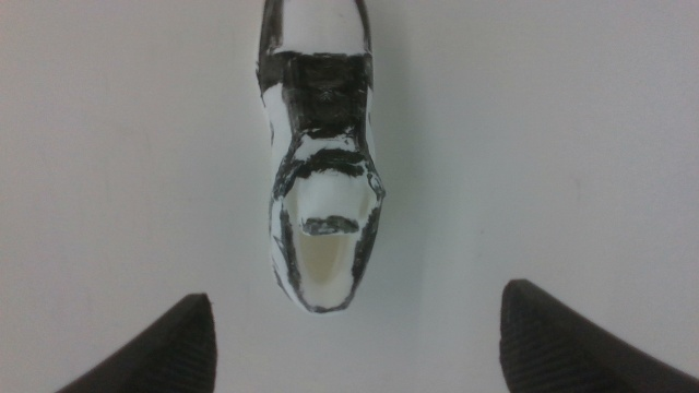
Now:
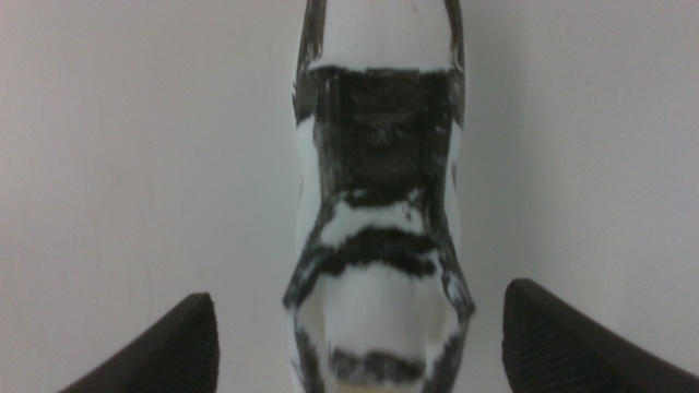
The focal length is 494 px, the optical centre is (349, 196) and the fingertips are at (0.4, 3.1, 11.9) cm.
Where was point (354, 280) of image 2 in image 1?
[317, 179]
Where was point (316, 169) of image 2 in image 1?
[286, 116]
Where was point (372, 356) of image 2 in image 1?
[331, 218]
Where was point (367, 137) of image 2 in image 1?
[317, 96]
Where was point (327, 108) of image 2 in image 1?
[290, 78]
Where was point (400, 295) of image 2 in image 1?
[344, 186]
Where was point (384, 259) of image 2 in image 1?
[334, 167]
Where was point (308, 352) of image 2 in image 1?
[287, 227]
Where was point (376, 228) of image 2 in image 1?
[327, 149]
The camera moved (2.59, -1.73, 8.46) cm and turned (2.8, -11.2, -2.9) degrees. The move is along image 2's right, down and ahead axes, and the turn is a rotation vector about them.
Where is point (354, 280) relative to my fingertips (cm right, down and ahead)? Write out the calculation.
Same point in image 1: (317, 179)
Lens distortion: small
Corrected for the turn = (317, 179) rotated by (-2.8, 11.2, 2.9) degrees = (414, 204)
Shift in y = 204 - 280 = -76 px
Pixels from centre = 204 - 196 = 8 px
Depth = (focal length · move down - pixels from centre · move ahead) / shift = (494 · (-1.73) - 8 · 8.46) / (-76) = (-854.62 - 67.68) / (-76) = -922.3 / (-76) = 12.1 cm
Right of the camera = (x - centre x) · depth / focal length = (354 - 349) · 12.1 / 494 = 0.1 cm
Down from the camera = (y - centre y) · depth / focal length = (280 - 196) · 12.1 / 494 = 2.1 cm
Offset = (right, down, depth) - fingertips = (0.1, 2.1, 12.1) - (0.4, 3.1, 11.9) = (-0.3, -1.0, 0.2) cm
Would closing now pinch that exact spot? maybe
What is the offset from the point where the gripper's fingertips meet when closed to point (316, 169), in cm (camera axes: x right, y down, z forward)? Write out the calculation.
Same point in image 1: (286, 116)
Lens distortion: small
Corrected for the turn = (286, 116) rotated by (-2.8, 11.2, 2.9) degrees = (387, 140)
Shift in x = 387 - 316 = 71 px
Pixels from centre = 387 - 349 = 38 px
Depth = (focal length · move right - pixels from centre · move ahead) / shift = (494 · 2.59 - 38 · 8.46) / 71 = (1279.46 - 321.48) / 71 = 957.98 / 71 = 13.5 cm
Right of the camera = (x - centre x) · depth / focal length = (316 - 349) · 13.5 / 494 = -0.9 cm
Down from the camera = (y - centre y) · depth / focal length = (169 - 196) · 13.5 / 494 = -0.7 cm
Offset = (right, down, depth) - fingertips = (-0.9, -0.7, 13.5) - (0.4, 3.1, 11.9) = (-1.3, -3.8, 1.6) cm
Would closing now pinch that exact spot? no
